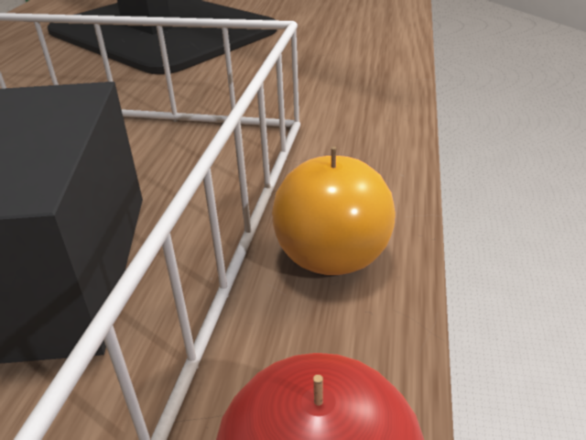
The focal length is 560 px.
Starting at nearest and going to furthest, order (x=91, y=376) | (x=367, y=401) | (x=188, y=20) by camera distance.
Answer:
1. (x=367, y=401)
2. (x=91, y=376)
3. (x=188, y=20)

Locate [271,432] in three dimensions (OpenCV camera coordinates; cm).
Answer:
(-0.6, 5.8, 15.3)

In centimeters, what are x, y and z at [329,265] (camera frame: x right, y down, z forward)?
(1.7, 2.1, 26.5)

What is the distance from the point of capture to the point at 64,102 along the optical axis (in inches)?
11.18

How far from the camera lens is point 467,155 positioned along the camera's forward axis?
1.711 m

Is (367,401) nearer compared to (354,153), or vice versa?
(367,401)

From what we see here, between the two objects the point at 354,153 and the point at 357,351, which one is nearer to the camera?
the point at 357,351

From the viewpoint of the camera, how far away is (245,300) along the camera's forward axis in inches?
10.91

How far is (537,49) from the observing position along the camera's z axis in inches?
94.02

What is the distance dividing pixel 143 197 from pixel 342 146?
0.465ft

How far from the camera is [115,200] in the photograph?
0.289 m

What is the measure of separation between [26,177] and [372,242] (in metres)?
0.151

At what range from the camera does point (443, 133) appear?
182.8cm

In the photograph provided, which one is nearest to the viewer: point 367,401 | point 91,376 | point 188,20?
point 367,401

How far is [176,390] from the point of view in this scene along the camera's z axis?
0.228 m

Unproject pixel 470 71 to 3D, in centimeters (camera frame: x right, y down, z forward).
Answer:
(70.1, -58.5, 222.5)

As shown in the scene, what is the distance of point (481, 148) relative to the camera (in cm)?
174.3

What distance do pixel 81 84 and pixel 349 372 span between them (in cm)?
22.0

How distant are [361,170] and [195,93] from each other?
255 mm

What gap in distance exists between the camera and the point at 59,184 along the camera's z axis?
221 mm

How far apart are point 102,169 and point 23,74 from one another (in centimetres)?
32.7

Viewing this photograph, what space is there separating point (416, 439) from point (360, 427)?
0.068 ft

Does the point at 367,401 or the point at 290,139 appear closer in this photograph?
the point at 367,401
